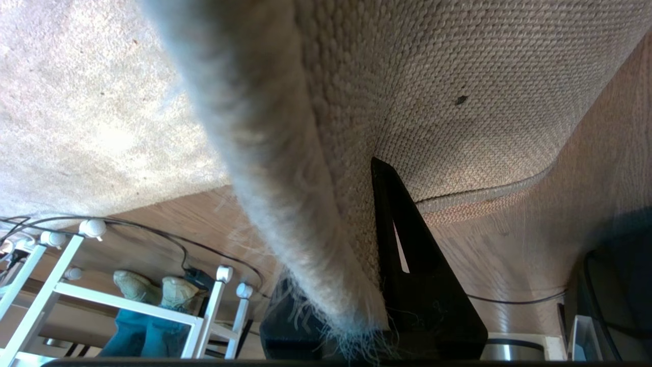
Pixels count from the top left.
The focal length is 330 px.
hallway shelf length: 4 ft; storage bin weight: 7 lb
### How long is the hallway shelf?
The hallway shelf is 4 ft long.

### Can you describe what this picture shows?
A black gripper is close to a thick, pale rug or mat with a fuzzy edge and a woven underside, with a white frame and dark cables in the background.

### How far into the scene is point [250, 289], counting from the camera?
94.7 cm.

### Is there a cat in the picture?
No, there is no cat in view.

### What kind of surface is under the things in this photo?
A brown wood-look floor

